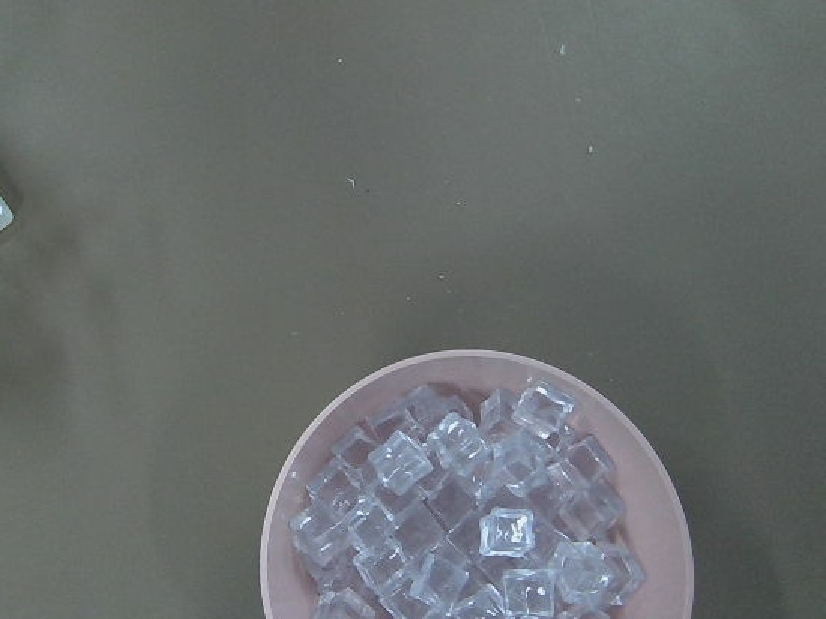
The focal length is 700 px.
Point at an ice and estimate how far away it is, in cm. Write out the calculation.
Location: (506, 528)
Opposite edges: (481, 532), (532, 532)
Size in pixels = 532 - 481 = 51 px
Actual size ~ 2.6 cm
Distance from the camera = focal length * actual size / size in pixels = 700 * 2.6 / 51 = 35.7 cm
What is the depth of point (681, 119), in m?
0.45
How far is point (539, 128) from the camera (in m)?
0.45
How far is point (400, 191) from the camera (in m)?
0.45
